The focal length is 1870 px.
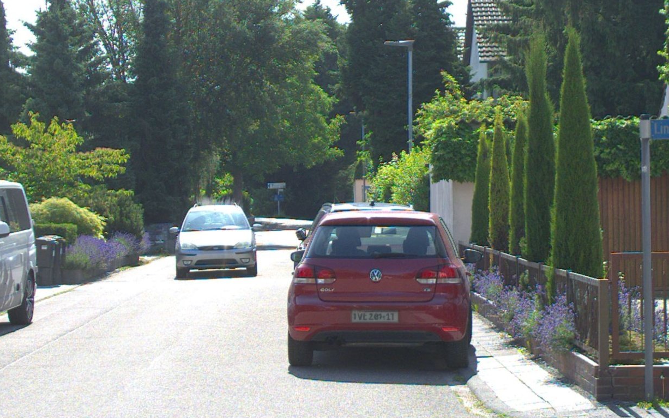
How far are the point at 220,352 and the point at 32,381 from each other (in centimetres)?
300

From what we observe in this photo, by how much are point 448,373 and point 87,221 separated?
25584 millimetres

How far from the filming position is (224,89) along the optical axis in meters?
67.2

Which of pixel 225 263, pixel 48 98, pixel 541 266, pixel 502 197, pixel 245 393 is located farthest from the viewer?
pixel 48 98

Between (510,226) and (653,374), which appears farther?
(510,226)

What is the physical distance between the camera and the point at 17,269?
902 inches

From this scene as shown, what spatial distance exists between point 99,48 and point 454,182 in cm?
3051

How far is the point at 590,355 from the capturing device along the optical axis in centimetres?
1553

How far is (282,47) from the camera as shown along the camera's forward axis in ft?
224

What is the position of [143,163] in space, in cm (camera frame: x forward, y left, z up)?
(6020, 618, 144)

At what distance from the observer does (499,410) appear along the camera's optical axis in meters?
14.7

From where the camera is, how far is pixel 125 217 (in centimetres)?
4711

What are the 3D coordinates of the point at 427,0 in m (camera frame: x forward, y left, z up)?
(67.87, -3.36, 7.52)

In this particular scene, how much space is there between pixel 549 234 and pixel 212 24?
47.1m

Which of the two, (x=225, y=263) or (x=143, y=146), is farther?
(x=143, y=146)

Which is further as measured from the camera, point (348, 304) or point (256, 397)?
point (348, 304)

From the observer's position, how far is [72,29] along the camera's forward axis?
59.5 metres

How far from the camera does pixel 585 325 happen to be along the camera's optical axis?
1601 cm

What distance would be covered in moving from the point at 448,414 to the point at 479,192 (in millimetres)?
15443

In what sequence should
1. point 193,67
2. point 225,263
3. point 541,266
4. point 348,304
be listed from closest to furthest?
1. point 348,304
2. point 541,266
3. point 225,263
4. point 193,67

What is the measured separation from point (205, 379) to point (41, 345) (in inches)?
189

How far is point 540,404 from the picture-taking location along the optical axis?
47.9ft

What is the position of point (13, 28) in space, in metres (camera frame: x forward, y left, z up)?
(60.32, 10.36, 5.79)
